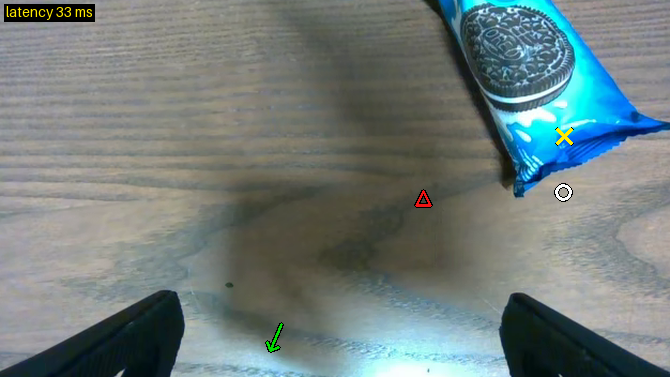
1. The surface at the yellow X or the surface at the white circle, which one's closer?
The surface at the yellow X.
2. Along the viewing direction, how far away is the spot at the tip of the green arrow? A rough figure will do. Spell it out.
Sixteen centimetres.
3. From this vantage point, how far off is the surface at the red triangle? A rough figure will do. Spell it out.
Sixteen centimetres.
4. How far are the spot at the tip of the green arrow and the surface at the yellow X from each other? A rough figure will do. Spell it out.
Fifteen centimetres.
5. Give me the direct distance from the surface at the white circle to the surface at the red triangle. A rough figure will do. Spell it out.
Six centimetres.
